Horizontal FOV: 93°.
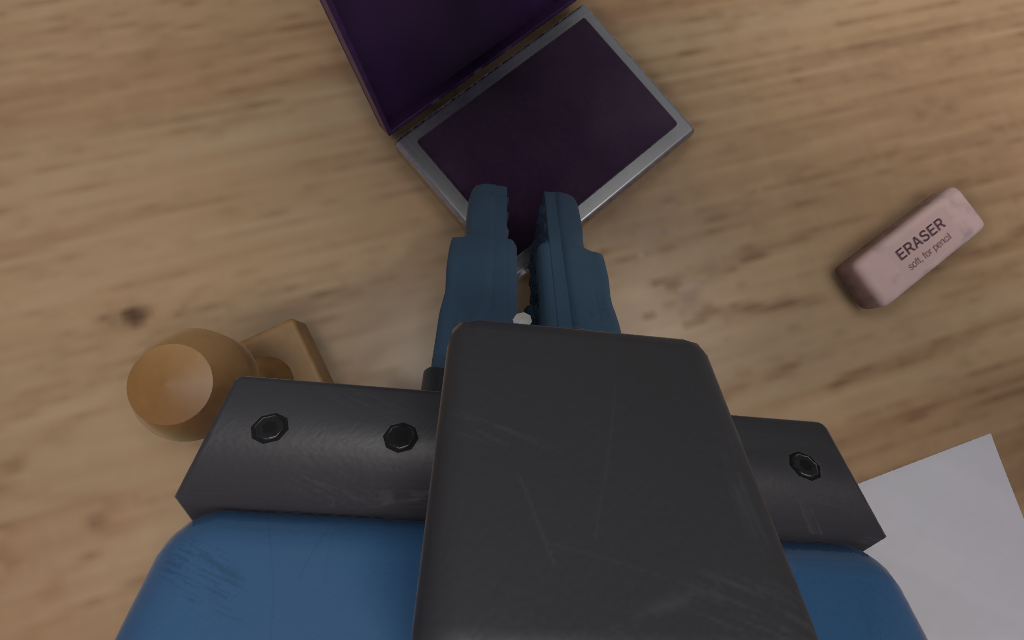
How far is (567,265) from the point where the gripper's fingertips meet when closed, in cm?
4.1

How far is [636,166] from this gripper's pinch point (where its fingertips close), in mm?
53

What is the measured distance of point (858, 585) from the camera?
6.2 centimetres

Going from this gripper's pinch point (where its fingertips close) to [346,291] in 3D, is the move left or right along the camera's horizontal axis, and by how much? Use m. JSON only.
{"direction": "left", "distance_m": 0.058}

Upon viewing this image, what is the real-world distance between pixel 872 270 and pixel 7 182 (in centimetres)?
29.5

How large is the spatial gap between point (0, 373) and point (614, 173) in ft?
0.680

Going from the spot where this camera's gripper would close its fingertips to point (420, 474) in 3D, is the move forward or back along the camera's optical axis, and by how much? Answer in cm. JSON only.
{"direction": "back", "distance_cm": 9.0}

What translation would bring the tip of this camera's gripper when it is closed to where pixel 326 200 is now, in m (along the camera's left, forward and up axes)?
(0.066, 0.014, 0.012)

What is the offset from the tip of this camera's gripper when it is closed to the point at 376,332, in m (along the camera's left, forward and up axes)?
(0.048, 0.010, -0.034)

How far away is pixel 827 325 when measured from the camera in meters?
0.183

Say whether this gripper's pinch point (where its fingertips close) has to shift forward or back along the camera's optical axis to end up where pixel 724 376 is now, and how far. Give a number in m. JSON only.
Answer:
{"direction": "forward", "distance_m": 0.020}

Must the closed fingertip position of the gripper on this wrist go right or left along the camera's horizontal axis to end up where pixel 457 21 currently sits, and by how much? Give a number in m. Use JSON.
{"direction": "left", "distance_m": 0.019}

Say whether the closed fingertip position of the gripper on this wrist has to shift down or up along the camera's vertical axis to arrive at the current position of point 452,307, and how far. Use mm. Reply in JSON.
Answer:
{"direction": "down", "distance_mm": 27}

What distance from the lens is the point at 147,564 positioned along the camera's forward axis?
0.489 feet

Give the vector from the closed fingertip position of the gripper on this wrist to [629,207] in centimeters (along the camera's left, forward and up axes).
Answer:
(-4.1, 2.5, 1.2)

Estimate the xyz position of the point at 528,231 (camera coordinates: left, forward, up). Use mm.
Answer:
(-6, 164, 30)

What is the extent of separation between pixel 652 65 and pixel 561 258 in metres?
0.115

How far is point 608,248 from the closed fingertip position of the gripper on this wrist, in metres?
0.040

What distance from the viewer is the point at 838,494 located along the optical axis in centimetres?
7.2

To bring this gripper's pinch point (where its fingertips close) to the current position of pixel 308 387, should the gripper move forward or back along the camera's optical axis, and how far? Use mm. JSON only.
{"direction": "back", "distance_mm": 83}
